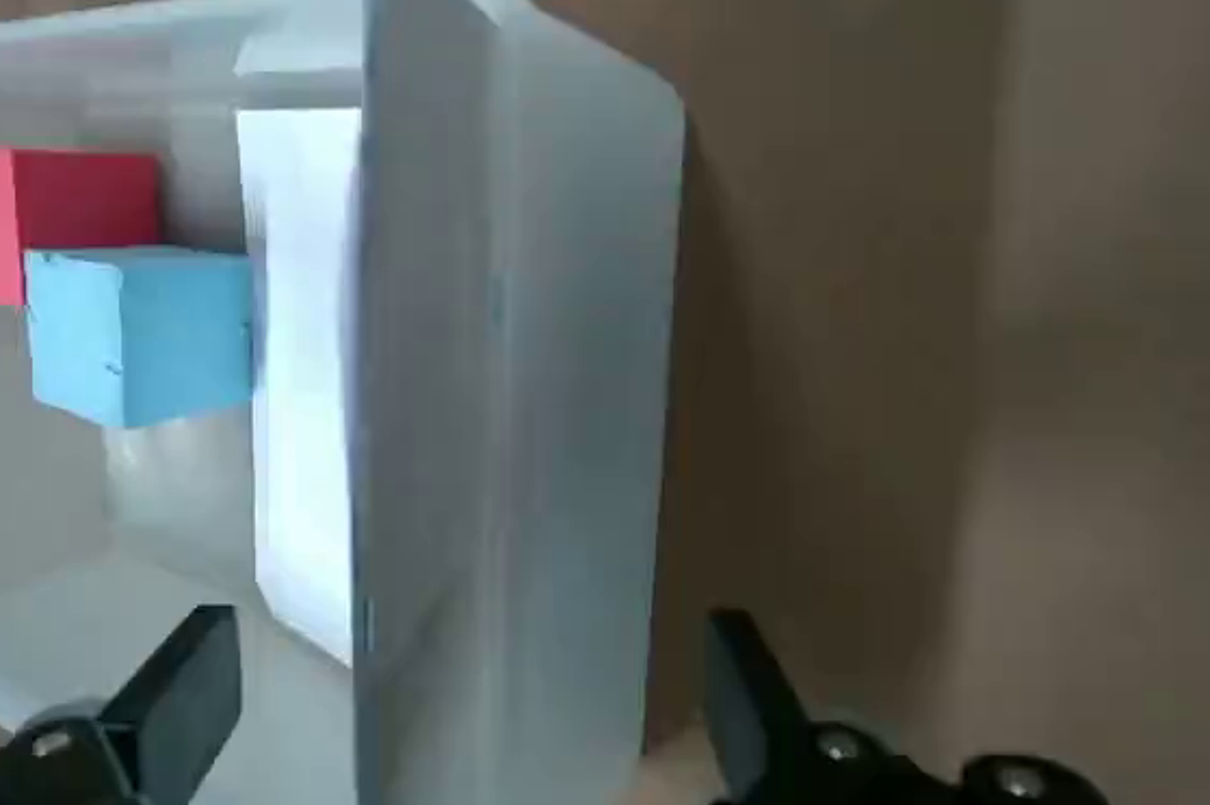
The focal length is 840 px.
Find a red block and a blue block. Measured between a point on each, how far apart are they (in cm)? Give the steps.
Red block: at (9, 200), depth ≈ 31.5 cm
Blue block: at (139, 334), depth ≈ 29.4 cm
Difference in the image plane ≈ 7.8 cm
Depth difference = 31.5 - 29.4 = 2.1 cm
Distance = √(difference in the image plane² + depth difference²) = √(7.8² + 2.1²) = 8.1 cm
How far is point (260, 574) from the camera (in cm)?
36.6
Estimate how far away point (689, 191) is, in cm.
23.6
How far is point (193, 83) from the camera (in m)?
0.305
